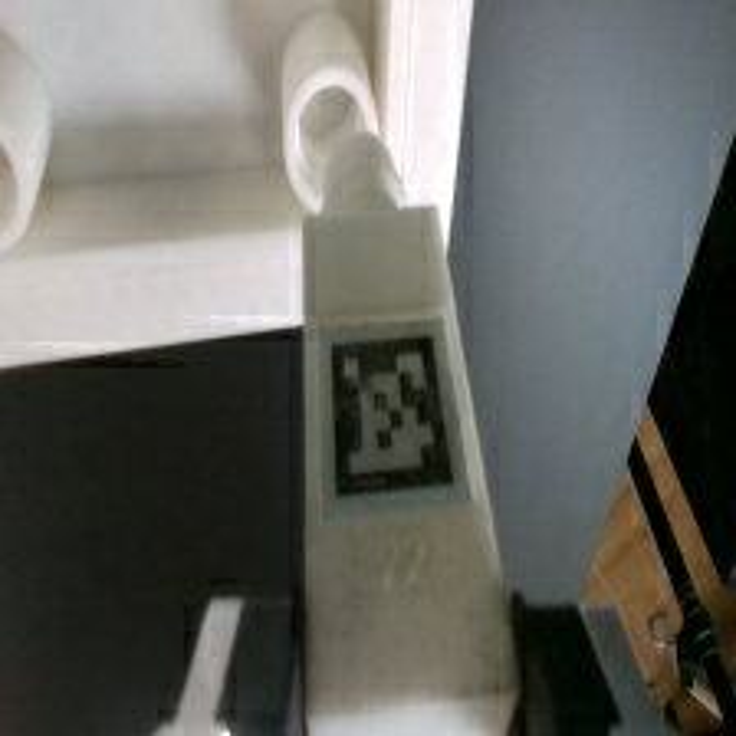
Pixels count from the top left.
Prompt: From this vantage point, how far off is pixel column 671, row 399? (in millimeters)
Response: 1262 millimetres

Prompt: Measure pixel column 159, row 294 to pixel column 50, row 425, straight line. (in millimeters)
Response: 97 millimetres

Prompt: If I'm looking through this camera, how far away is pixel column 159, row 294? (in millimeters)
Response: 190 millimetres

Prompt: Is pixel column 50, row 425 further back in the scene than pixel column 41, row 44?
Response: yes

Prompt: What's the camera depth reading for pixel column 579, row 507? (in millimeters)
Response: 348 millimetres

